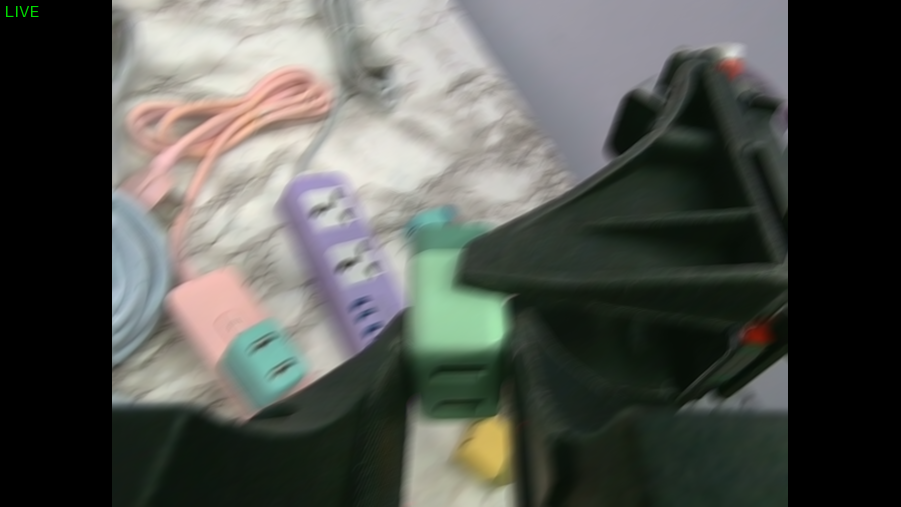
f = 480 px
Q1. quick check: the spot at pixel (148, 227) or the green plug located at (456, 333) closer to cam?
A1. green plug located at (456, 333)

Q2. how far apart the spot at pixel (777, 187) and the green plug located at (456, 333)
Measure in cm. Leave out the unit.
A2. 10.4

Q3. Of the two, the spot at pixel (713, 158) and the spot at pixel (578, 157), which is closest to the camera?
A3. spot at pixel (713, 158)

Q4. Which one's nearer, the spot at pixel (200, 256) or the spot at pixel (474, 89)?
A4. spot at pixel (200, 256)

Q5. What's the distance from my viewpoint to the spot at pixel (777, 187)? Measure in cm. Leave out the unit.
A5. 13.6

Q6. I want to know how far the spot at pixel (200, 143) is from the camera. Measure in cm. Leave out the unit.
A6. 38.0

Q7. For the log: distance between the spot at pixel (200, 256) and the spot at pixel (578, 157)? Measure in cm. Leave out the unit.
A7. 51.2

